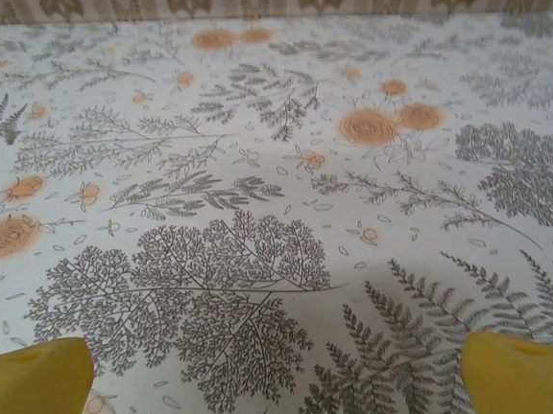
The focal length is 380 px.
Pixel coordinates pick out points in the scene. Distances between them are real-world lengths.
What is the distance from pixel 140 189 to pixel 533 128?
0.274 m

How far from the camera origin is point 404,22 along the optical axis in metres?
0.367

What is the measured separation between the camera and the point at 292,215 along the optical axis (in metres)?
0.223

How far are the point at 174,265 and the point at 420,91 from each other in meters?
0.230

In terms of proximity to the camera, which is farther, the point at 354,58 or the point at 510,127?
the point at 354,58

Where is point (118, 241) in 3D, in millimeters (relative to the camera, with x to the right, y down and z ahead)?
(-91, 20, 214)

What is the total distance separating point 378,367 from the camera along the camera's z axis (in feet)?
0.551

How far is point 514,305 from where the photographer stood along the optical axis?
0.185m

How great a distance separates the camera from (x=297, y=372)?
0.549 ft

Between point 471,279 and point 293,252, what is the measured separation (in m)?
0.094

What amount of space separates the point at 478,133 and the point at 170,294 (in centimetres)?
23.1

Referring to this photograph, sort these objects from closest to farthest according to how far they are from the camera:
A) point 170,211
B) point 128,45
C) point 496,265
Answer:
point 496,265 < point 170,211 < point 128,45

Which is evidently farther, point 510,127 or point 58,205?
point 510,127

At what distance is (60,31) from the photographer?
1.226ft

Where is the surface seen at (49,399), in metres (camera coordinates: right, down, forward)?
(-0.048, 0.041, 0.077)

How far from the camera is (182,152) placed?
0.258 metres

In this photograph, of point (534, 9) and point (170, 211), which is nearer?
point (170, 211)

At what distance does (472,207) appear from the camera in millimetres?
223

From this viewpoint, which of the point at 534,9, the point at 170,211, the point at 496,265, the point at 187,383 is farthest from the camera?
the point at 534,9

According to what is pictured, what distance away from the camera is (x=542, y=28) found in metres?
0.354

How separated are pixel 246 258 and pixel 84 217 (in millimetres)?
104

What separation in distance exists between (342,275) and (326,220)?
0.036m

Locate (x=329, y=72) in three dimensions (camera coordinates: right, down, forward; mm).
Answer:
(45, -113, 315)
